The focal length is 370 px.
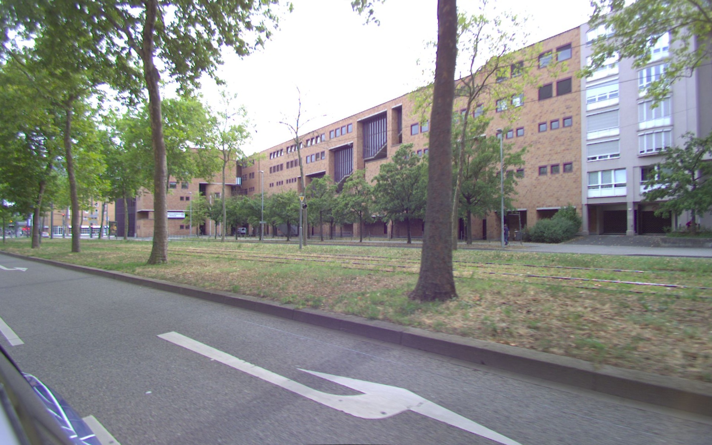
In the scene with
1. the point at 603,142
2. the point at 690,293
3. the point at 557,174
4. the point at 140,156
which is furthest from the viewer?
the point at 140,156

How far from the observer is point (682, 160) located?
29.7 meters

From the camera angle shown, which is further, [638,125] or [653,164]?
[638,125]

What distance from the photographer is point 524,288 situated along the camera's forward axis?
7093 millimetres

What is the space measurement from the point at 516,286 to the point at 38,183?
30514 mm

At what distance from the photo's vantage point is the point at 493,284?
25.3ft

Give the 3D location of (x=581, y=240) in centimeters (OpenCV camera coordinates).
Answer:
(2071, 164, 3323)

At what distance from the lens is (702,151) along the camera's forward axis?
28.9m

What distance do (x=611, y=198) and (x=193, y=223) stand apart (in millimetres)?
71919

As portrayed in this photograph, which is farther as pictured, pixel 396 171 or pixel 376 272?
pixel 396 171

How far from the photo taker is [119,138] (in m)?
46.8

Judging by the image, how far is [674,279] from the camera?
29.5 feet

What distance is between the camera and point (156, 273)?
425 inches

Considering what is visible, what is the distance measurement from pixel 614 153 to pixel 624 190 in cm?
336

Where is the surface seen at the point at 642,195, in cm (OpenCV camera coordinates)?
(2510, -215, 3178)

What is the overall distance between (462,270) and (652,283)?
4.64 metres

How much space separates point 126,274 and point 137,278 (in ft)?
3.62

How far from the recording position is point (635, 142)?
106ft

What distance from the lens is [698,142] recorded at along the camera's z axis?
24.7m

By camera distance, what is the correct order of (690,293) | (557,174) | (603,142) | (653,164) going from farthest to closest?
(557,174)
(603,142)
(653,164)
(690,293)

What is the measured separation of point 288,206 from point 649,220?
142 feet

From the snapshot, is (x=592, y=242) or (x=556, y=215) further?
(x=556, y=215)

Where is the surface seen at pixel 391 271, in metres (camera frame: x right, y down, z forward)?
(1.29, 1.54, 11.64)
